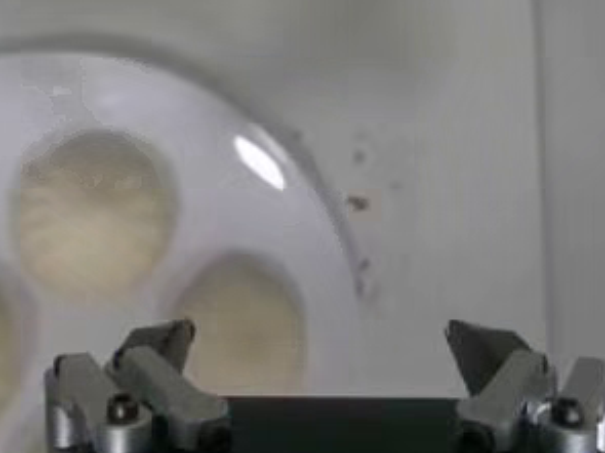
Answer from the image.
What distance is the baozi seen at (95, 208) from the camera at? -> ~36.2 centimetres
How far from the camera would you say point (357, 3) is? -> ~44.6 centimetres
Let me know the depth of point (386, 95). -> ~44.7 centimetres
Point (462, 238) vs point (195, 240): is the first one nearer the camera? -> Nope
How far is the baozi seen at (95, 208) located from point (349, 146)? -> ~16.4 centimetres
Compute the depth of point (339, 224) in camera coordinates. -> ~42.5 centimetres
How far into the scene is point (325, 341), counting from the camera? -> ~40.0 centimetres
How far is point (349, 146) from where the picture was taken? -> ~43.2 centimetres
